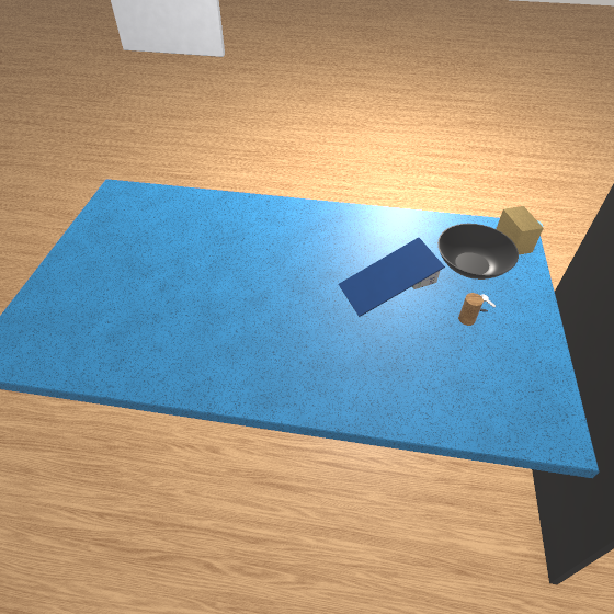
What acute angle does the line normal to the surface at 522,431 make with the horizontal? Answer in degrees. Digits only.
90
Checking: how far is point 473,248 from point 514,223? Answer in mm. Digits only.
109
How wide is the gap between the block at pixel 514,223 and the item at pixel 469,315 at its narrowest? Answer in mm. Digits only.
238
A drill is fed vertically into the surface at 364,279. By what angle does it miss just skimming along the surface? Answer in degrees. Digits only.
69
